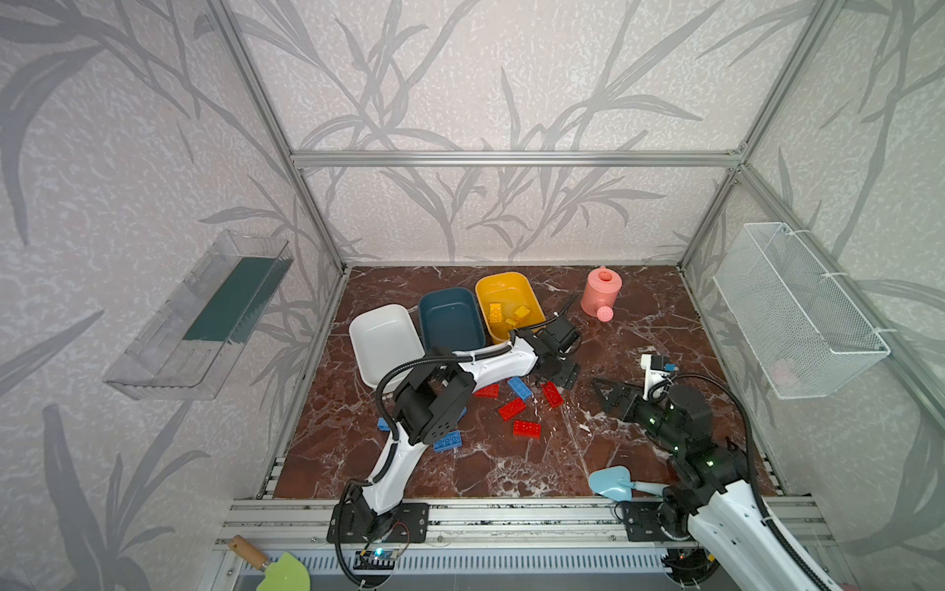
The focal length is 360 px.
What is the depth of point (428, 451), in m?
0.844
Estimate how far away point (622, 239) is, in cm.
121.0
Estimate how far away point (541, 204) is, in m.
1.101
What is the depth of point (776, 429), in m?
0.879
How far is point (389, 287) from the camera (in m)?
1.175
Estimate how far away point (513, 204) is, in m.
1.101
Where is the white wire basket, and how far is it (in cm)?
(803, 344), 77.8 cm
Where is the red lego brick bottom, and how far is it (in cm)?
(528, 429), 85.9 cm
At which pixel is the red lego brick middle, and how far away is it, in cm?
(517, 406), 89.6 cm
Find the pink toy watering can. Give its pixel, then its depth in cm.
(603, 283), 102.2 cm
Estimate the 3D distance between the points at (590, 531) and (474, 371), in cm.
46.7
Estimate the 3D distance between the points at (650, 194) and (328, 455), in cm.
110.6
